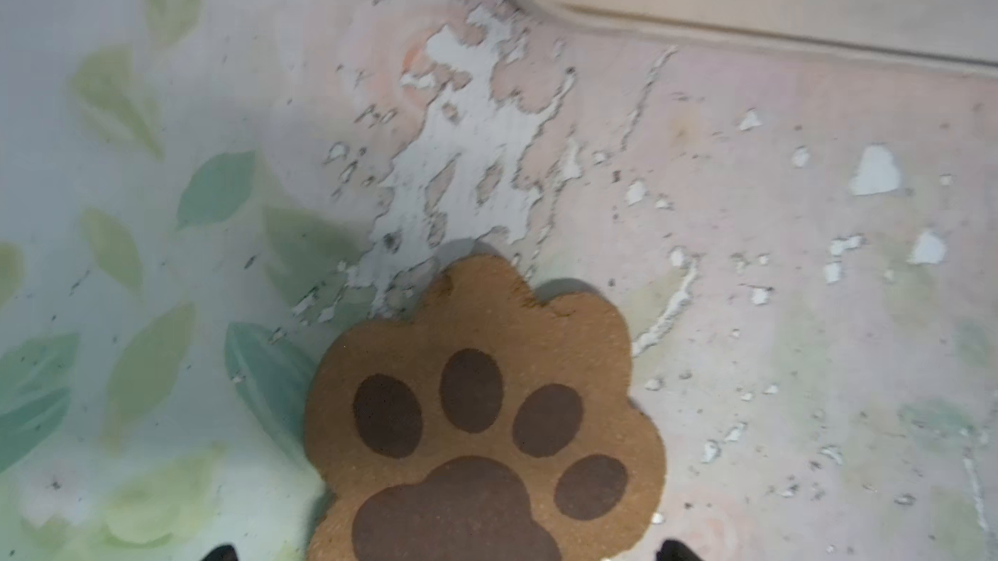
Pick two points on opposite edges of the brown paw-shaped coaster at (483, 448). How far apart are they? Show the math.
Real span: about 11.3 cm
Edge pixels: (313, 464), (664, 466)
Span in pixels = sqrt((664 - 313)^2 + (466 - 464)^2) = 351 px
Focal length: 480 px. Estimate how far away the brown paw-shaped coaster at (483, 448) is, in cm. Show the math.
Distance = focal length * real span / span in pixels = 480 * 11.3 / 351 = 15.5 cm
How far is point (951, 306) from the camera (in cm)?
18.2
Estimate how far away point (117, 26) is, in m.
0.134
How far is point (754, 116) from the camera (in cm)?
16.5
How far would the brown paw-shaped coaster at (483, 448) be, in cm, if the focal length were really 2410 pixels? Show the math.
Distance = focal length * real span / span in pixels = 2410 * 11.3 / 351 = 77.6 cm
